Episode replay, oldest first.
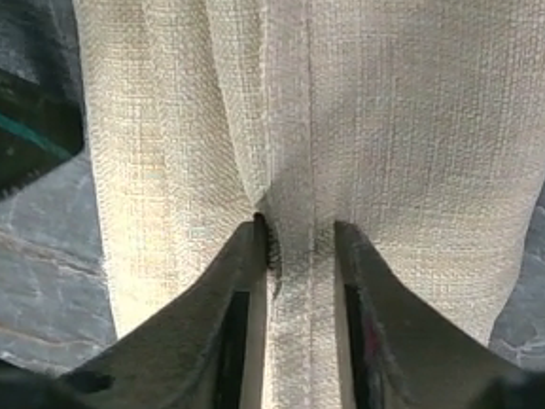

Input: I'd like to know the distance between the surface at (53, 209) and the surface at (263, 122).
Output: Roughly 3.3 inches in a straight line.
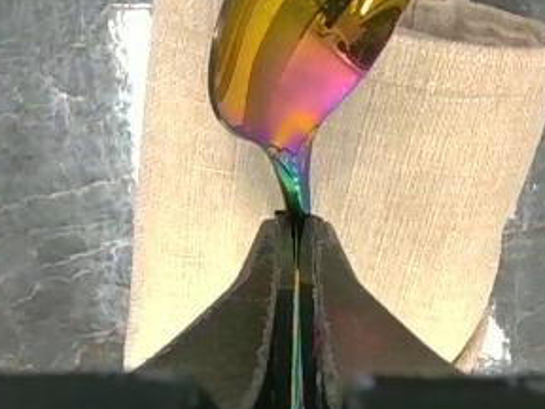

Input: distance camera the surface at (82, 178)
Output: 7.9 inches from the camera.
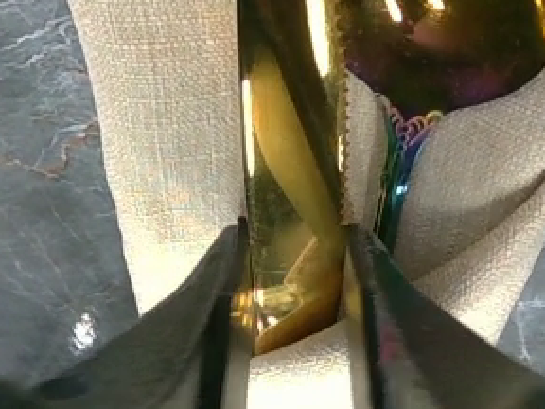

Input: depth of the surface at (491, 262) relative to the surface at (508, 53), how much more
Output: 1.1 inches behind.
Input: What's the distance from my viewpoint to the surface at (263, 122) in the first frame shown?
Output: Around 5.3 inches.
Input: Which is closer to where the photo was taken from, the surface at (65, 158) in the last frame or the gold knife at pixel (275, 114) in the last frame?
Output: Going with the gold knife at pixel (275, 114) in the last frame.
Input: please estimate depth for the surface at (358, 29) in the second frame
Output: The surface at (358, 29) in the second frame sits about 4.6 inches away.
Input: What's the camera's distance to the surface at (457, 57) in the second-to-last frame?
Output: Approximately 5.8 inches.
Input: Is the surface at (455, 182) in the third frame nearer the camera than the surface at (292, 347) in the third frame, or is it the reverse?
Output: The surface at (455, 182) in the third frame is nearer the lens.
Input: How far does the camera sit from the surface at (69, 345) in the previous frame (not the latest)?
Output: Depth: 8.6 inches.
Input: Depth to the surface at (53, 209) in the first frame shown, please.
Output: Somewhere near 7.8 inches.
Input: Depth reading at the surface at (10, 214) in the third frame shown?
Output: 8.0 inches from the camera.
